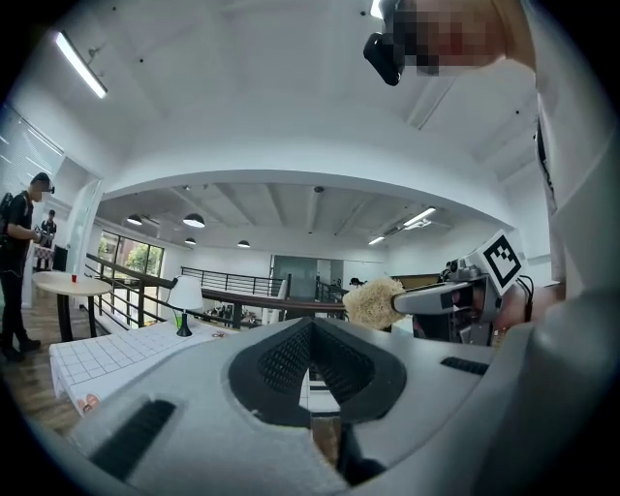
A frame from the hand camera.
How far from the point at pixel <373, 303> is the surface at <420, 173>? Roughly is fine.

approx. 7 feet

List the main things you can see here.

There are gripper jaws, a table with a white grid-patterned cover, a small lamp, a round table, a black-and-white square marker, a fuzzy tan object, railings, ceiling lights and people.

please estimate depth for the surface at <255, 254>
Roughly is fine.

approx. 20 feet

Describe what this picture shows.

A fisheye view from a gripper shows a bright, white-walled indoor space with tables, dark railings, ceiling lights and a few people.

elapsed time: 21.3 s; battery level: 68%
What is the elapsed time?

The elapsed time is 21.3 s.

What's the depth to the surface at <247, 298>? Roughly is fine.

approx. 4 feet

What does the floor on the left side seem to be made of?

It looks like wood or wood-style planks.

